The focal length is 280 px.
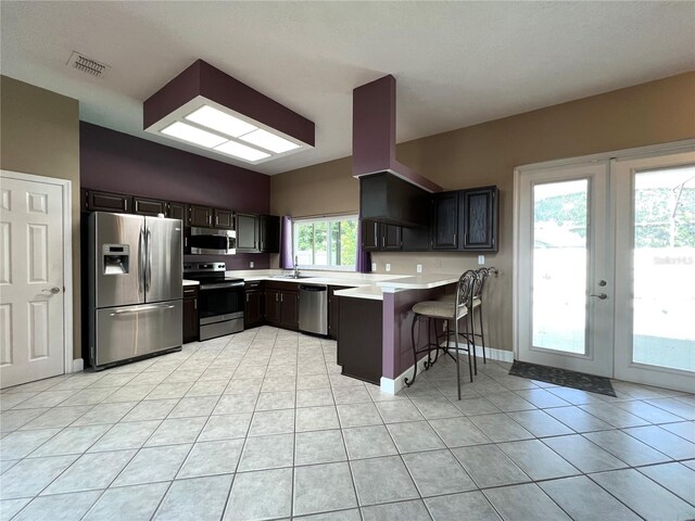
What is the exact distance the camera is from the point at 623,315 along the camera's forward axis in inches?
114

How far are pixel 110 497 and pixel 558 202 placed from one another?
177 inches

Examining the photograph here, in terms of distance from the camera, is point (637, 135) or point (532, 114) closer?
point (637, 135)

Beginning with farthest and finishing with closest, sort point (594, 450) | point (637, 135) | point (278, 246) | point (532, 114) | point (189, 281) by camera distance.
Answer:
point (278, 246), point (189, 281), point (532, 114), point (637, 135), point (594, 450)

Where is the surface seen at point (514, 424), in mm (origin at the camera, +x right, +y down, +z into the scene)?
(1256, 1240, 2131)

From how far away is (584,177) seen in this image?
3092 millimetres

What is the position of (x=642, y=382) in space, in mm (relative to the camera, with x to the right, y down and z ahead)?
(2939, 1218, 2818)

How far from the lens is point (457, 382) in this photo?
8.66ft

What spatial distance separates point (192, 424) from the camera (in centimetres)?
211

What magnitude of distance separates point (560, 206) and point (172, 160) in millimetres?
5513

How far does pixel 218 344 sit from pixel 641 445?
440 cm

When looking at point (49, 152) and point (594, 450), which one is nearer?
point (594, 450)

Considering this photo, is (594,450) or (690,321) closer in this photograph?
(594,450)

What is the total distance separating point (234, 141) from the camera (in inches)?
132

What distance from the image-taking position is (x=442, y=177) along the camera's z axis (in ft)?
13.1

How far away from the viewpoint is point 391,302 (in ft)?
8.57

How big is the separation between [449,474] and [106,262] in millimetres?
3891

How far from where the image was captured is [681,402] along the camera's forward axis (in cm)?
247

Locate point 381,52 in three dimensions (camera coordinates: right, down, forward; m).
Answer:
(0.29, -1.74, 2.37)

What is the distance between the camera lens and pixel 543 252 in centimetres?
333

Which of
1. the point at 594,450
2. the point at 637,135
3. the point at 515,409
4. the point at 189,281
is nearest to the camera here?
the point at 594,450

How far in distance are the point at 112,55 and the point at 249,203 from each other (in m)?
3.30

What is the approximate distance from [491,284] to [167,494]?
3610mm
